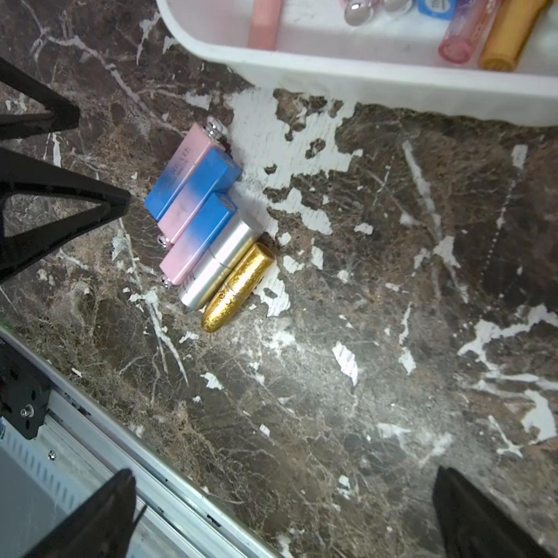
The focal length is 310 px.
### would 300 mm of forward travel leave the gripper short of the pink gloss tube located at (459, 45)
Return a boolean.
false

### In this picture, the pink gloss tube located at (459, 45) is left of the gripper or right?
The pink gloss tube located at (459, 45)? right.

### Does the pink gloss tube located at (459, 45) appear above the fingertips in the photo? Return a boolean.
True.

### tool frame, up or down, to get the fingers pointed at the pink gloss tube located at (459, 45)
The gripper should go up.

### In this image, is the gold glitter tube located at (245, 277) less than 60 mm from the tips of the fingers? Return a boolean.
false

